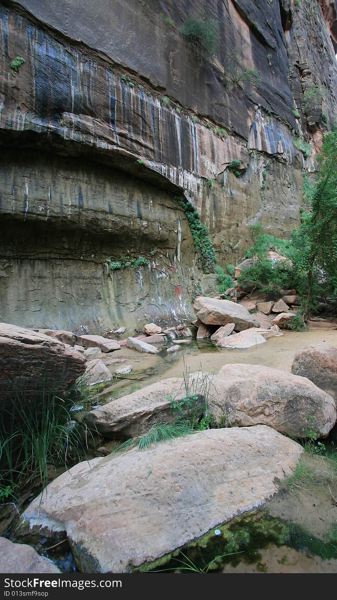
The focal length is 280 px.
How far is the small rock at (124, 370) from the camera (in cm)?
460.2
